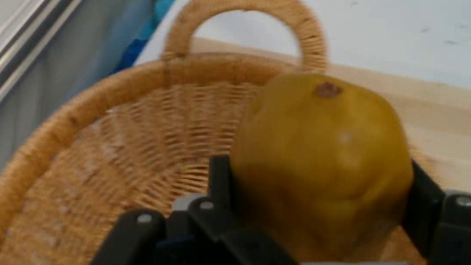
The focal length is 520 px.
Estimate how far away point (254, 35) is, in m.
0.477
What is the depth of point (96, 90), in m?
0.335
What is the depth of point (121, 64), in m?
0.732
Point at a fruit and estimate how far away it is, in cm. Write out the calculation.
Position in the image: (322, 162)
Opposite edges: (232, 167), (412, 167)
Span in the image = 412 - 232 = 180 px
Real span ~ 5.4 cm
Depth = focal length * real span / span in the image = 520 * 5.4 / 180 = 15.6 cm
